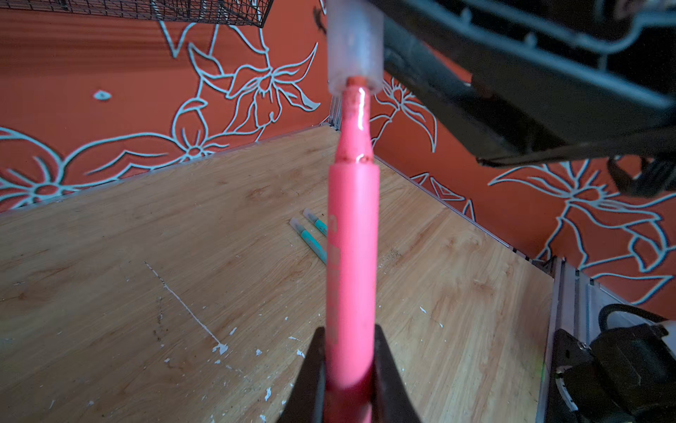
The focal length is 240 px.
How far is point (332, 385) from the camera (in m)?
0.067
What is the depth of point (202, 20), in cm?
33.0
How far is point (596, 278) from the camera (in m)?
0.539
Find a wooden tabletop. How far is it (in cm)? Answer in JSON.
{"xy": [127, 286], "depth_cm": 32.2}
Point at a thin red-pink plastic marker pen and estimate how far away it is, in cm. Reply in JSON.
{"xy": [352, 256], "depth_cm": 6.5}
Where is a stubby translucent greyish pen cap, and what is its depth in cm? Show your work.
Pixel: (354, 40)
Endpoints: (327, 48), (383, 48)
Size in pixels = 383 − 327 = 56 px
True size ≈ 1.6 cm
Depth = focal length × true size ÷ size in pixels = 240 × 1.6 ÷ 56 = 6.9 cm
